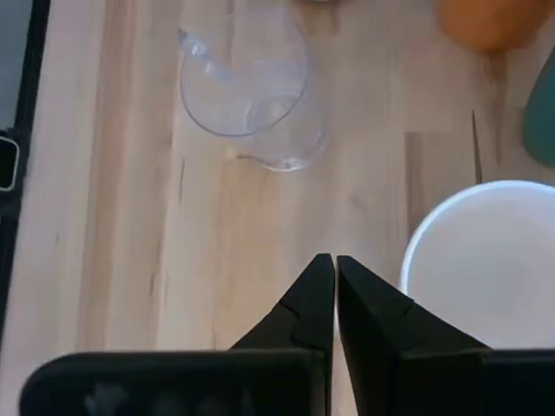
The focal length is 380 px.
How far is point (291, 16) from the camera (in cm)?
29.2
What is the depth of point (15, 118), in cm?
32.7
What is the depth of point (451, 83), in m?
0.26
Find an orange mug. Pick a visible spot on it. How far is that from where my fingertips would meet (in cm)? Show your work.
Where the fingertips would meet: at (344, 272), depth ≈ 10.9 cm
Orange mug: at (489, 24), depth ≈ 22.2 cm
Ahead = object depth − fingertip depth = 22.2 − 10.9 = 11.3 cm
Right of the fingertips ≈ 9.8 cm
Down from the fingertips ≈ -12.7 cm
Total distance = √(ahead² + right² + down²) = √(11.3² + 9.8² + (-12.7)²) = 19.6 cm
